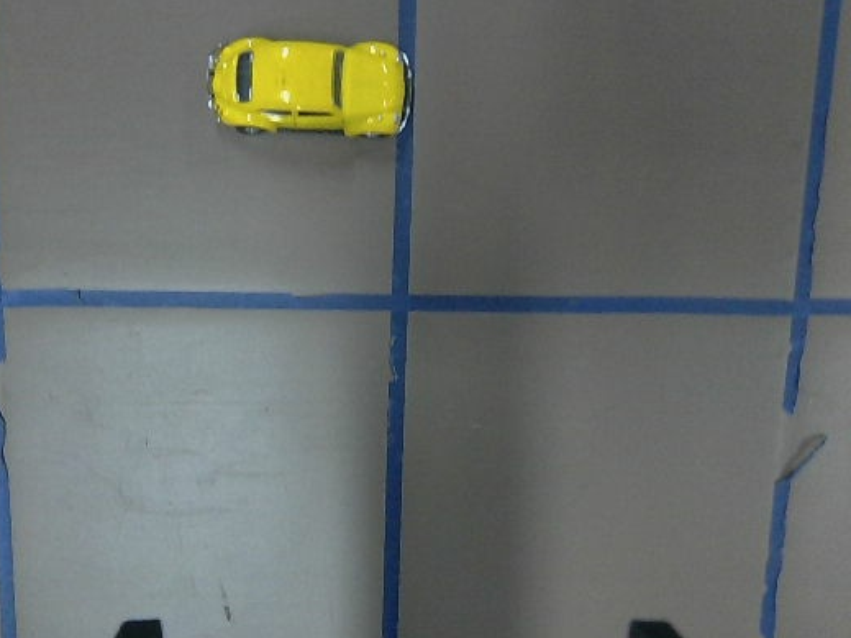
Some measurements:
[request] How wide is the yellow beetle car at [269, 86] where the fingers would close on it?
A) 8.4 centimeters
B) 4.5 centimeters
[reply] B) 4.5 centimeters
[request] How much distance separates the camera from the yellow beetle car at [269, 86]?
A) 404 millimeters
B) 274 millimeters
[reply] A) 404 millimeters
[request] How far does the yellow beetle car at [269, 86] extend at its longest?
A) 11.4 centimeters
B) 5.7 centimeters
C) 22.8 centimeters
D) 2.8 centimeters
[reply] A) 11.4 centimeters
